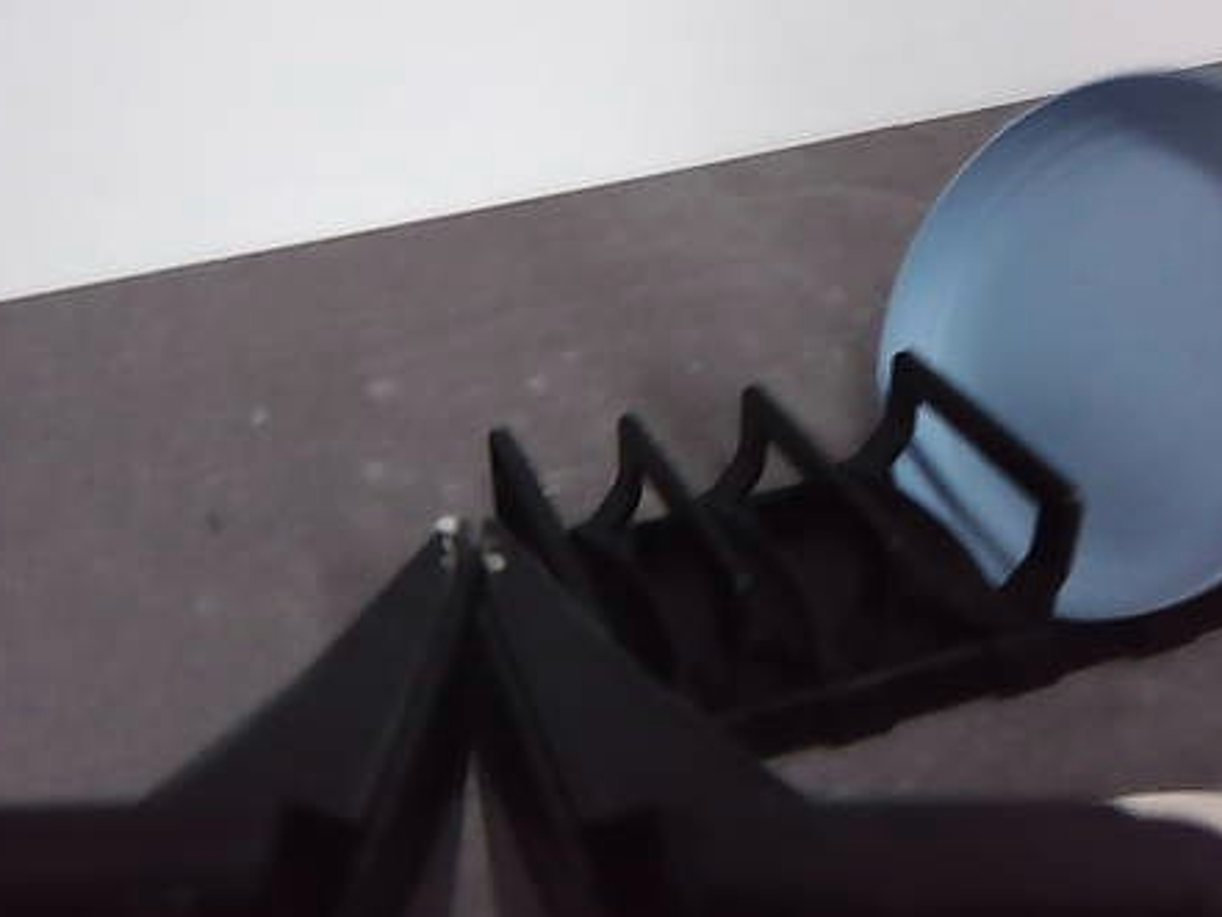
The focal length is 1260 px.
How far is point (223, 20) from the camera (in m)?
0.752
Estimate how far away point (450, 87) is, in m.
0.803
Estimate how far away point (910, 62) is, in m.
0.874
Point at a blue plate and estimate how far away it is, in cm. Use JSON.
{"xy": [1115, 336], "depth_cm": 46.9}
